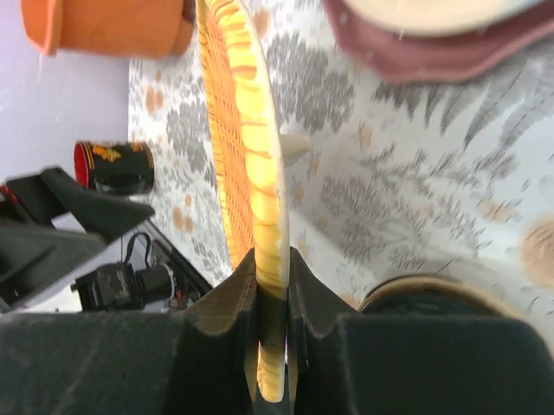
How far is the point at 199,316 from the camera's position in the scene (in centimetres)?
7.5

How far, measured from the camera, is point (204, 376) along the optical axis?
5.1 cm

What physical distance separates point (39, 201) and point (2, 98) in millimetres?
410

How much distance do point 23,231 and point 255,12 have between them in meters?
0.30

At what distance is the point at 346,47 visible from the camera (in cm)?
25.0

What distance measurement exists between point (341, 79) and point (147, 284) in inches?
17.38

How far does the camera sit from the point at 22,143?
0.63 metres

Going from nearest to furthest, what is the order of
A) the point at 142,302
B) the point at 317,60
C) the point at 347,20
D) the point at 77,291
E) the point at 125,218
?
the point at 347,20 → the point at 317,60 → the point at 125,218 → the point at 77,291 → the point at 142,302

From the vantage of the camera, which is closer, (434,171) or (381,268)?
(434,171)

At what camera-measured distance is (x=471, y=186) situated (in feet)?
0.72

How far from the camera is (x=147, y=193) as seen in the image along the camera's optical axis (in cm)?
64.3

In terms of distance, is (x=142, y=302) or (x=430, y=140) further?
(x=142, y=302)

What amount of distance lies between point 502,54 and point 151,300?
552 millimetres

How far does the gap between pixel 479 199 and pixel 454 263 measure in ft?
0.15

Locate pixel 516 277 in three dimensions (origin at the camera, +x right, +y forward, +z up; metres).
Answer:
(0.146, 0.205, -0.041)

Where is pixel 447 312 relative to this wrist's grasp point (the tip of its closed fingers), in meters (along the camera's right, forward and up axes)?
(0.108, 0.062, -0.044)

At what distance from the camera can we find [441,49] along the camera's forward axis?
0.693 ft

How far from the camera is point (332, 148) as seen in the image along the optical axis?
301 millimetres

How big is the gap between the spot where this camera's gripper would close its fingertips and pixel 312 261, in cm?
19.3

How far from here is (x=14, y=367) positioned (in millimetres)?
31

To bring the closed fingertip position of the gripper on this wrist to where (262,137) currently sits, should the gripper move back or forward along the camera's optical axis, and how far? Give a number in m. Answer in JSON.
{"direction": "back", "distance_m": 0.059}

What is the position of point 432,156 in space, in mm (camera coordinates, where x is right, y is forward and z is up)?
(108, 235, 38)

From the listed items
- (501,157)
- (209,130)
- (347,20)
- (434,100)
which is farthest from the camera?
(209,130)

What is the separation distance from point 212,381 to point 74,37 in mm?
457

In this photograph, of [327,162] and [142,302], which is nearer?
[327,162]

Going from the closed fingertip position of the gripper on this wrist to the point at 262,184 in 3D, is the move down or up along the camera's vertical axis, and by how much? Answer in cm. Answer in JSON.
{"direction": "up", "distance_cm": 2.6}

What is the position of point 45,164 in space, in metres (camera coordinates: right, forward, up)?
(-0.460, 0.667, 0.093)
